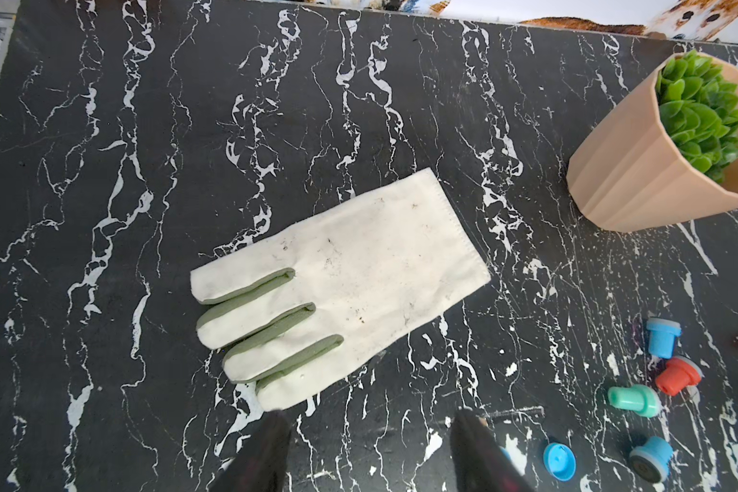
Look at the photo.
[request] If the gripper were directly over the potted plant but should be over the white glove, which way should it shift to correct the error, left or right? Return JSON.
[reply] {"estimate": "left"}
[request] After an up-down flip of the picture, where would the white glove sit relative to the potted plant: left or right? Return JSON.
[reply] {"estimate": "left"}
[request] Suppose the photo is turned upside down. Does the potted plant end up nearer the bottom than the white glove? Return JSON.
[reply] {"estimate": "yes"}
